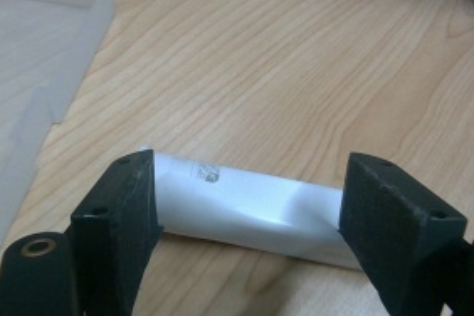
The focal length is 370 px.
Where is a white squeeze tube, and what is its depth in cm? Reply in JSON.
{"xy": [247, 209], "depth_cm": 11.6}
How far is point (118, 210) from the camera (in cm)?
7.0
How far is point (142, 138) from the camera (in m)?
0.143
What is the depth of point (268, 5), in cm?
19.9
